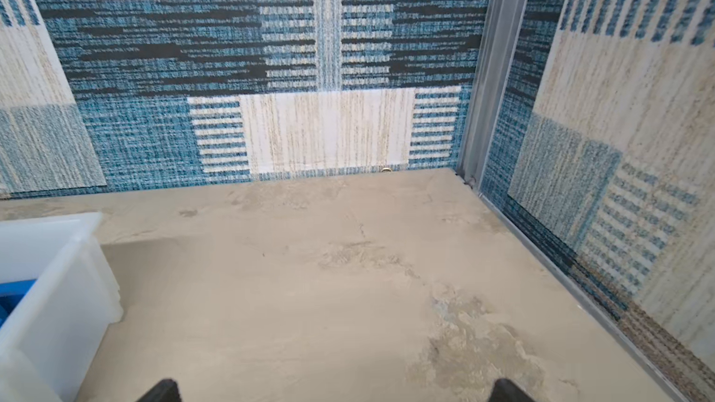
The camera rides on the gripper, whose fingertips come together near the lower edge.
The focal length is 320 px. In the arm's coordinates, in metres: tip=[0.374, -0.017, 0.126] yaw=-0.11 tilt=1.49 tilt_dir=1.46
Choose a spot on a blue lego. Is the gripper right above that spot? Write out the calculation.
Blue lego: at (9, 293)
Going straight down, the gripper lands: below the image
Gap right in the image ≈ -0.232 m
Gap up in the image ≈ 0.115 m
Image right, in the arm's axes = (cos(yaw), sin(yaw)) = (cos(-0.11), sin(-0.11)) = (0.994, -0.110)
Image up, in the arm's axes = (-sin(yaw), cos(yaw)) = (0.110, 0.994)
Move = gap right × image right + gap up × image up = -0.232 × (0.994, -0.110) + 0.115 × (0.110, 0.994) = (-0.218, 0.140) m
Target = tip + move = (0.374, -0.017) + (-0.218, 0.140) = (0.156, 0.123) m
Distance to move = √((-0.218)² + 0.140²) = 0.259 m
Lined up (within 0.02 m)? 0.259 ≥ 0.02, so no
